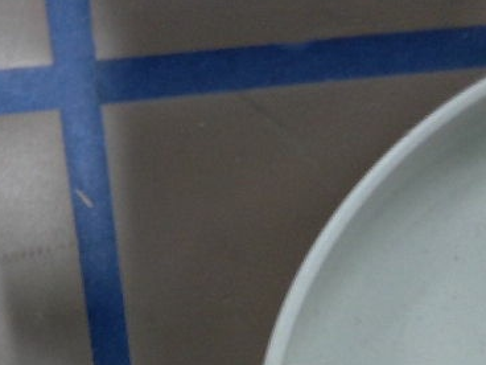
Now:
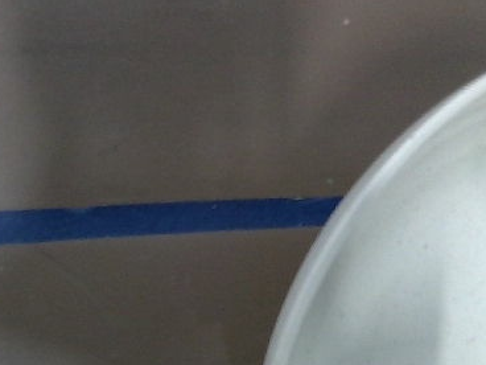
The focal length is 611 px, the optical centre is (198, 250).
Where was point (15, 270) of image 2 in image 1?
[218, 126]
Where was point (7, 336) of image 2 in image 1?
[210, 208]
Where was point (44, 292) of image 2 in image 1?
[252, 154]
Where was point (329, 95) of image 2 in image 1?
out of view
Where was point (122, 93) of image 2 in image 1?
out of view
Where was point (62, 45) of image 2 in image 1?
out of view
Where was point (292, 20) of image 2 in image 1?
out of view
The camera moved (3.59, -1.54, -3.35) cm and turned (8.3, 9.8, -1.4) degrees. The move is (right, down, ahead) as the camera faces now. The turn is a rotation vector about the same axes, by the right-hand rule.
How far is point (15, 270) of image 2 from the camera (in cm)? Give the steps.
In image 1: (218, 126)
Lens distortion: small
Corrected for the turn = (218, 126) rotated by (-8.3, -9.8, 1.4) degrees = (115, 215)
Shift in x = 115 − 15 = 100 px
Pixels from centre = 115 − 198 = -83 px
Depth = (focal length × move right − pixels from centre × move ahead) / shift = (611 × 3.59 − (-83) × (-3.35)) / 100 = (2193.49 − 278.05) / 100 = 1915.44 / 100 = 19.2 cm
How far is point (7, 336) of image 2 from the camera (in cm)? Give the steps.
In image 1: (210, 208)
Lens distortion: small
Corrected for the turn = (210, 208) rotated by (-8.3, -9.8, 1.4) degrees = (105, 296)
Shift in x = 105 − 7 = 98 px
Pixels from centre = 105 − 198 = -93 px
Depth = (focal length × move right − pixels from centre × move ahead) / shift = (611 × 3.59 − (-93) × (-3.35)) / 98 = (2193.49 − 311.55) / 98 = 1881.94 / 98 = 19.2 cm
